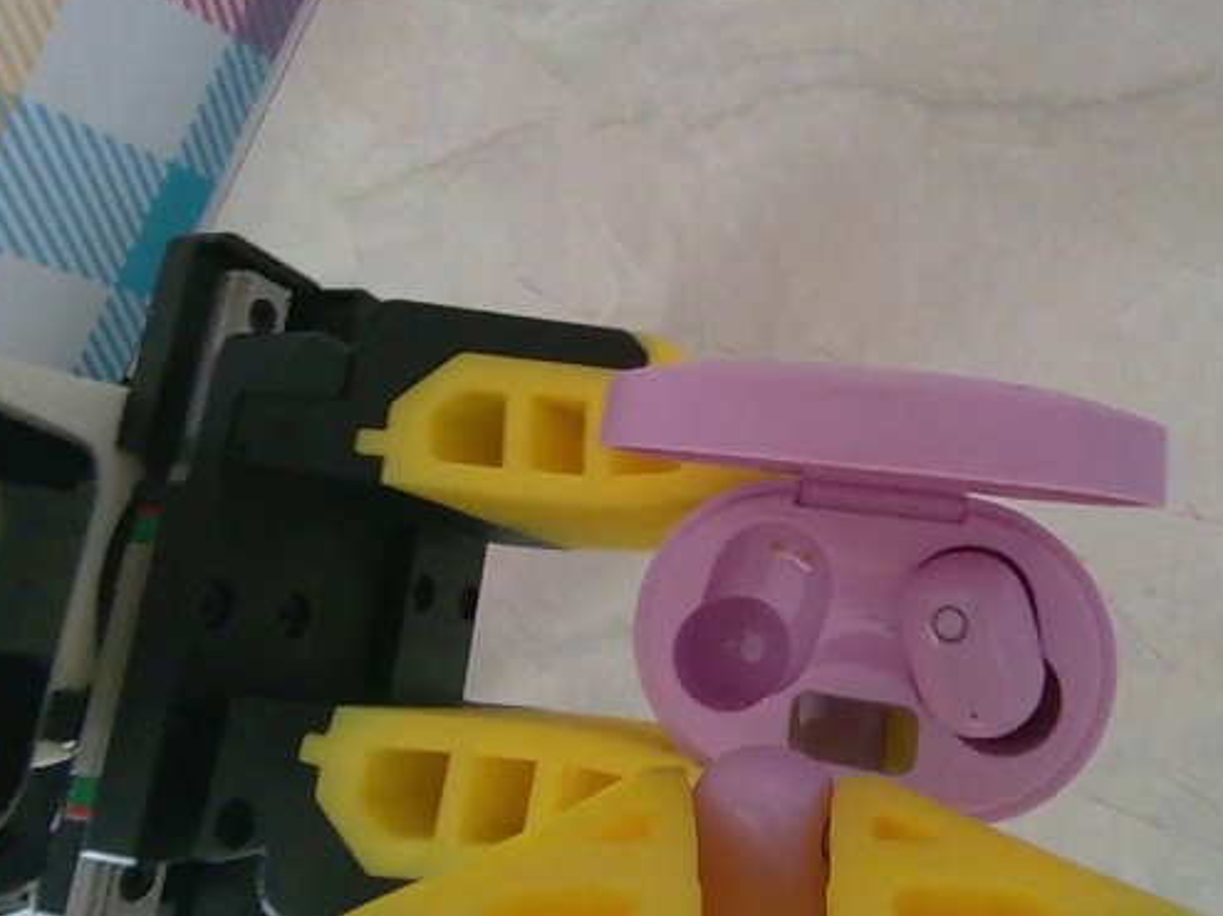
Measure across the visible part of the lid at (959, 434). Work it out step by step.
Physical size: about 5.4 cm
Edges: (607, 398), (1164, 456)
Size in the image = sqrt((1164 - 607)^2 + (456 - 398)^2) = 560 px
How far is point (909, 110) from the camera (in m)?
0.384
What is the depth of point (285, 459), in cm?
12.7
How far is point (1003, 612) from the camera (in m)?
0.110
